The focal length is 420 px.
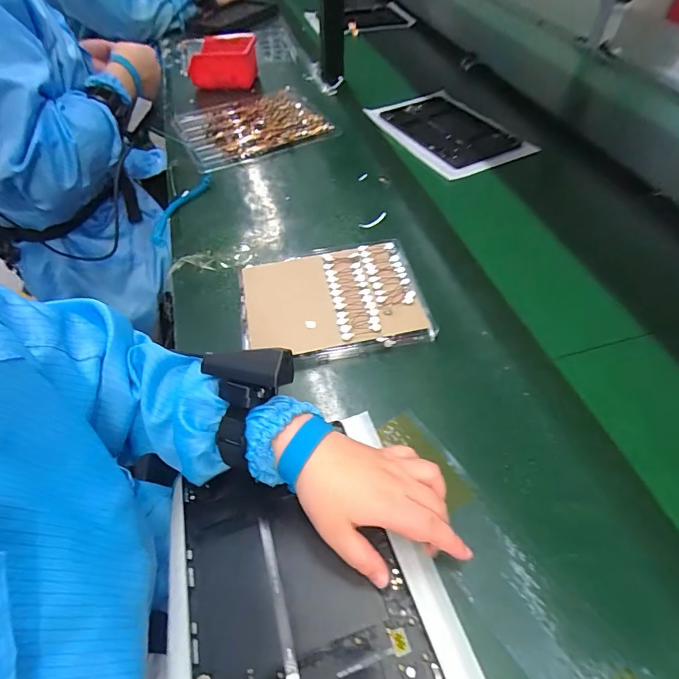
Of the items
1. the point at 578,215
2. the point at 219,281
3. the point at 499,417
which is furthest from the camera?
the point at 578,215

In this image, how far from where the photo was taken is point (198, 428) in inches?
13.00

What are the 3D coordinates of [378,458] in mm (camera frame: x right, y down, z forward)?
(32, 96, 338)

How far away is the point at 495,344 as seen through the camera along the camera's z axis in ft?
1.527

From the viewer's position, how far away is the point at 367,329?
1.548 ft

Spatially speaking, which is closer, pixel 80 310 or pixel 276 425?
pixel 276 425

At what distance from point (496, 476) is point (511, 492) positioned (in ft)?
0.058

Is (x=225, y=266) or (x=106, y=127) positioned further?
(x=106, y=127)

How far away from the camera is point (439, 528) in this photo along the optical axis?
304 millimetres

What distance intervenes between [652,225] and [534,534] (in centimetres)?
55.5

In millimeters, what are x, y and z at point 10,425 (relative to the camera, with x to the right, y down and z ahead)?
(-187, 49, 237)

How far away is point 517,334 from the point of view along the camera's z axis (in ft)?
1.549

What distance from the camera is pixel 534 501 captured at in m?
0.359

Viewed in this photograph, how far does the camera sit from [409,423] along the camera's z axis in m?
0.422

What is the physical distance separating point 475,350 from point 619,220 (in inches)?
16.23

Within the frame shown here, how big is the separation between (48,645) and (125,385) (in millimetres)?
179

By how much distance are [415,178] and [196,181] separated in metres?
0.373

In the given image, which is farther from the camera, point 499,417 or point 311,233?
point 311,233

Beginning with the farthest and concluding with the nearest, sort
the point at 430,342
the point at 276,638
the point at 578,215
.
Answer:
1. the point at 578,215
2. the point at 430,342
3. the point at 276,638

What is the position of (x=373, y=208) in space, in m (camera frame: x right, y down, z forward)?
(0.051, -0.199, 0.639)

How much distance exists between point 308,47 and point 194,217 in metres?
0.921

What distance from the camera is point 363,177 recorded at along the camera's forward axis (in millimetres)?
702

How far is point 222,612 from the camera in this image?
0.305 m
